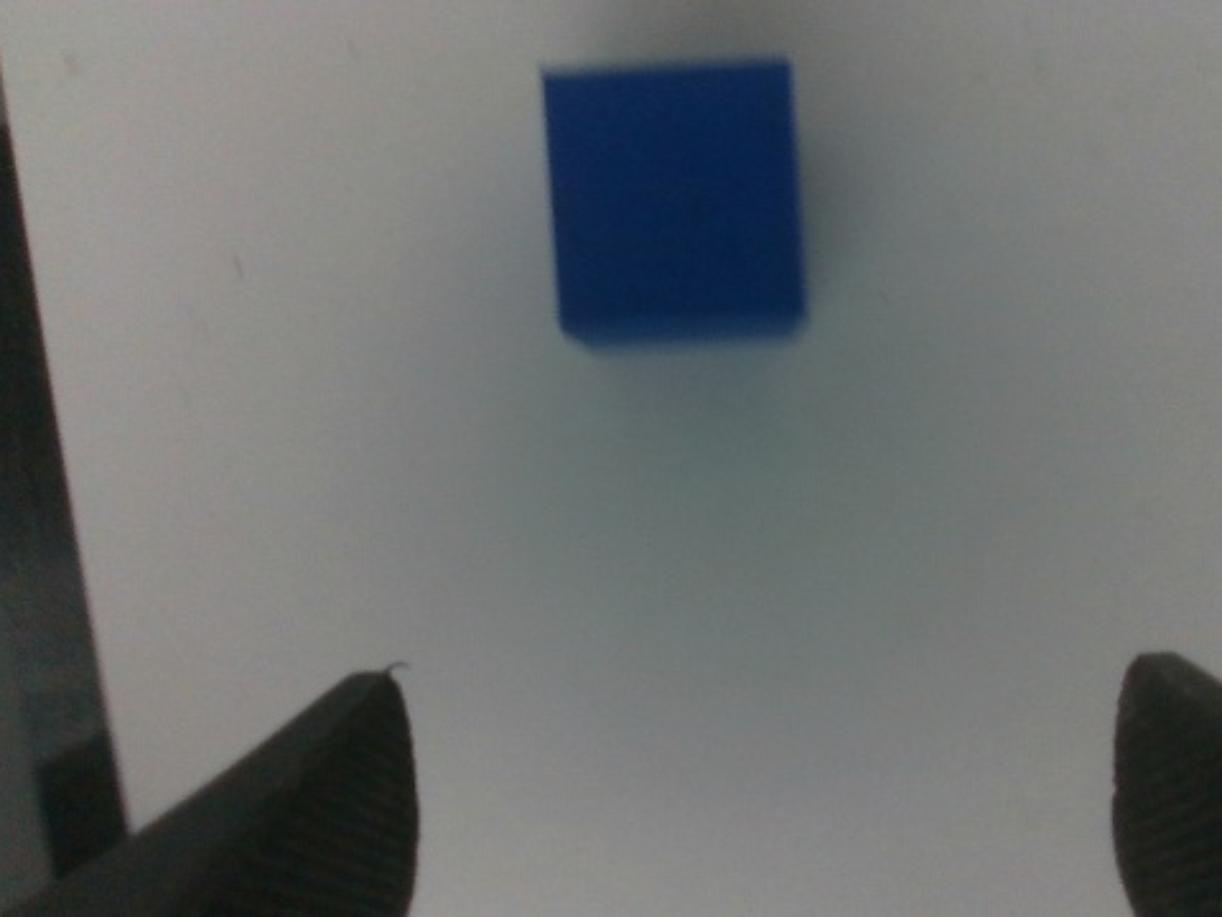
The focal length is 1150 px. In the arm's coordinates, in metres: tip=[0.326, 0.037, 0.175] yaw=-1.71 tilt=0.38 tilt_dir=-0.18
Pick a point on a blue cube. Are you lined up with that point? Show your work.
Blue cube: pixel (675, 199)
Where the gripper would land: (741, 579)
Gap right in the image ≈ -0.010 m
Gap up in the image ≈ 0.081 m
Image right, in the arm's axes = (cos(yaw), sin(yaw)) = (cos(-1.71), sin(-1.71)) = (-0.139, -0.990)
Image up, in the arm's axes = (-sin(yaw), cos(yaw)) = (0.990, -0.139)
Move = gap right * image right + gap up * image up = -0.010 * (-0.139, -0.990) + 0.081 * (0.990, -0.139) = (0.082, -0.001) m
Target = tip + move = (0.326, 0.037) + (0.082, -0.001) = (0.408, 0.036) m
Distance to move = sqrt(0.082^2 + (-0.001)^2) = 0.082 m
Lined up (within 0.02 m)? 0.082 >= 0.02, so no
